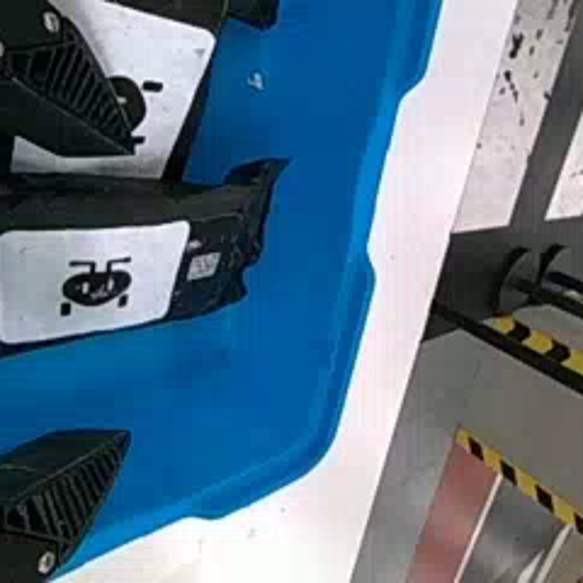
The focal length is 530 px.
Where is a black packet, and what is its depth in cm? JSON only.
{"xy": [66, 258], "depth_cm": 17.1}
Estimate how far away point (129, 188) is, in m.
0.183
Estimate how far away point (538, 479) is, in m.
2.374
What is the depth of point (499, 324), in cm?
241.8
